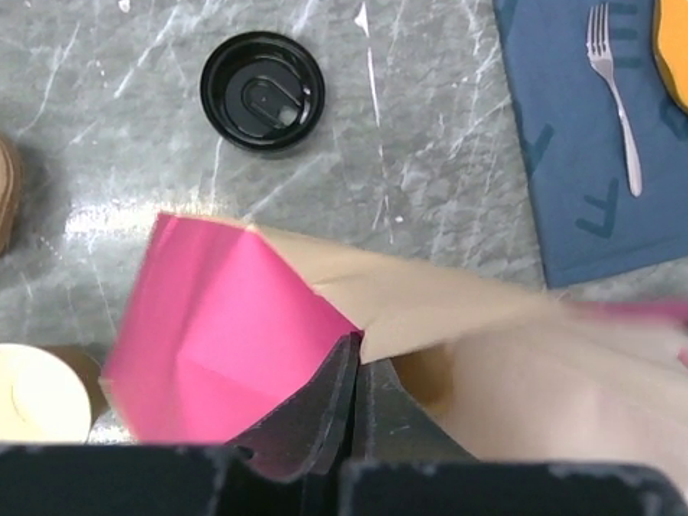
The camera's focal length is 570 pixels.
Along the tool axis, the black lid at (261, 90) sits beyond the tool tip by thirty centimetres.
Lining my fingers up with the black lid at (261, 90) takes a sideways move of nine centimetres left.
